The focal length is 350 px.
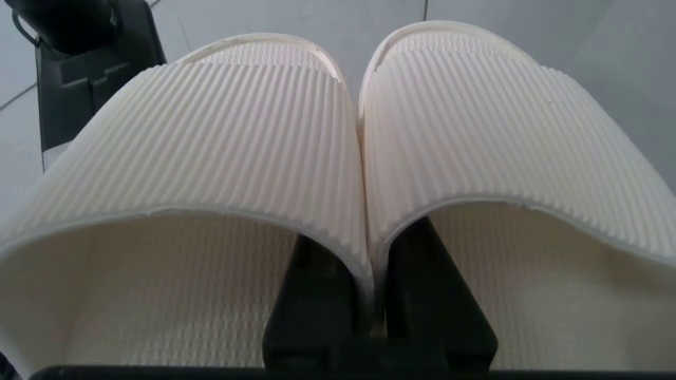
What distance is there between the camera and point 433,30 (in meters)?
0.18

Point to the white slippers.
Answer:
(349, 158)
